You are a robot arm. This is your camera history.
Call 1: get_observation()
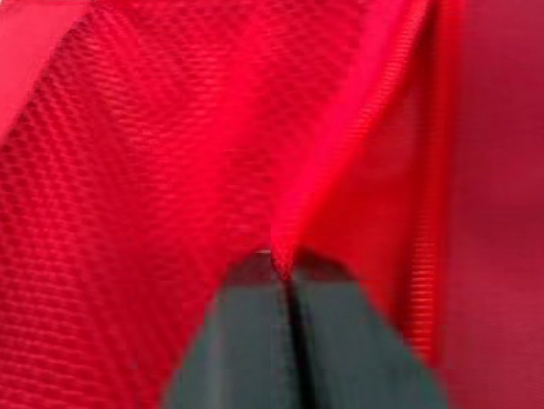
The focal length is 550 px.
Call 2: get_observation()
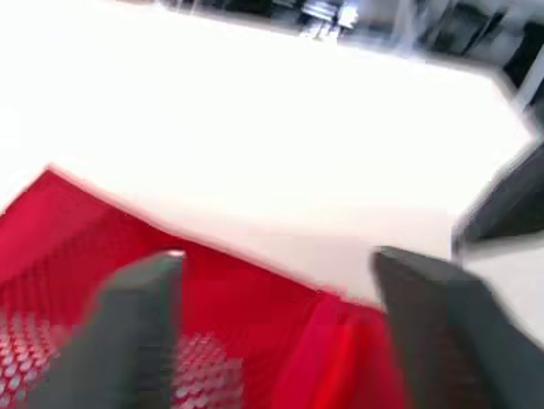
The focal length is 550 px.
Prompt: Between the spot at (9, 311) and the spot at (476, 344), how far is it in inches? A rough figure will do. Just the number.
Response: 6

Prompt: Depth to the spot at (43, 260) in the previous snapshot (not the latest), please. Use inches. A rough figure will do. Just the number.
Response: 5

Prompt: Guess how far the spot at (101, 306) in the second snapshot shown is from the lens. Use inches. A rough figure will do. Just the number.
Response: 3

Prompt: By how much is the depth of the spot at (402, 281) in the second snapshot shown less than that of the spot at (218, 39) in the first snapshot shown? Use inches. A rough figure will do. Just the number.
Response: 2

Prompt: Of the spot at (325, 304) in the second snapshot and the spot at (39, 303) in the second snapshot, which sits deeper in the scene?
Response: spot at (325, 304) in the second snapshot

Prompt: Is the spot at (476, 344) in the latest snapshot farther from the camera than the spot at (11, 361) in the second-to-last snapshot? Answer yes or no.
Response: no

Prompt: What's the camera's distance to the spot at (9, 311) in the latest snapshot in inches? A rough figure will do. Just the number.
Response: 7

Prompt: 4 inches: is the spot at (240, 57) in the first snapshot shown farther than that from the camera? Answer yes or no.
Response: yes

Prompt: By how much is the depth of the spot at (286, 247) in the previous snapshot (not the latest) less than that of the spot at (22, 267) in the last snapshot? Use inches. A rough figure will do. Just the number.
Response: 4

